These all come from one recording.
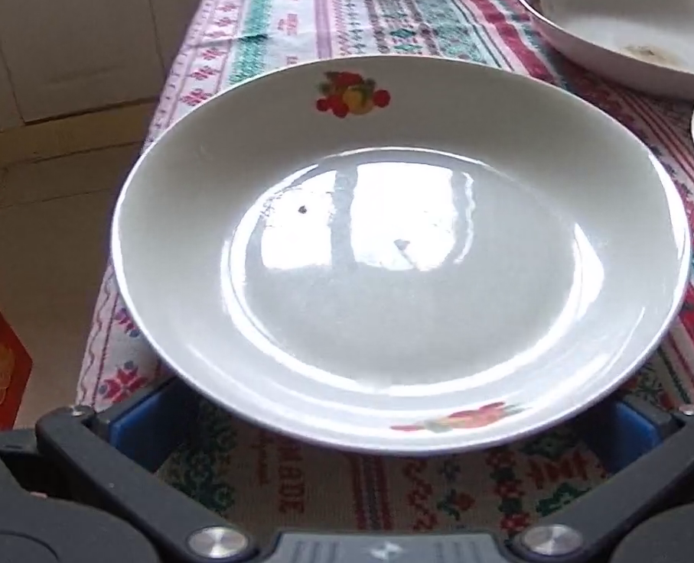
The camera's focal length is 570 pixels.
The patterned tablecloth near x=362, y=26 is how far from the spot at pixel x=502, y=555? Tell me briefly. About 34 cm apart.
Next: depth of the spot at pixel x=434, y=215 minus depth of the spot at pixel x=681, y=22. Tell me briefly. Approximately -13 cm.
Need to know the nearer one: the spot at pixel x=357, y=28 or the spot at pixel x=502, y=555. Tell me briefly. The spot at pixel x=502, y=555, I think.
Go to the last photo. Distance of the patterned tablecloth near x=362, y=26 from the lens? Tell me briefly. Roughly 34 cm from the viewpoint.
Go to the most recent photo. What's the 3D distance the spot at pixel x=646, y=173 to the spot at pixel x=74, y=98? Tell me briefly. I get 127 cm.
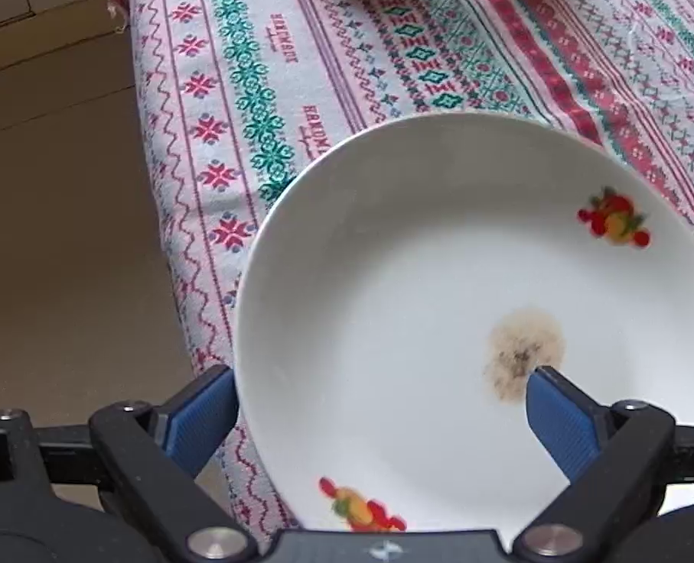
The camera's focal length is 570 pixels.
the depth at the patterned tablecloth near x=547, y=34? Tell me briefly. Roughly 30 cm.
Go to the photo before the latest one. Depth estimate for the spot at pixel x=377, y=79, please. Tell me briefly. 23 cm, roughly.
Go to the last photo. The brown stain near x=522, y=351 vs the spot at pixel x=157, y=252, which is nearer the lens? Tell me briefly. The brown stain near x=522, y=351 sits closer.
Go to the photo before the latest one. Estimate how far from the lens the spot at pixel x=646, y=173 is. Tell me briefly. 17 cm or so.
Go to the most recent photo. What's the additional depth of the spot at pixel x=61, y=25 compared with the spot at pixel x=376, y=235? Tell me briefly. The spot at pixel x=61, y=25 is 72 cm farther back.
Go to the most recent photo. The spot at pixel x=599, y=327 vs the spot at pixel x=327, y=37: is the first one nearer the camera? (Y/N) Y
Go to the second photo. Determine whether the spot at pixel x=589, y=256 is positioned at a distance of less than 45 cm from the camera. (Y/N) Y
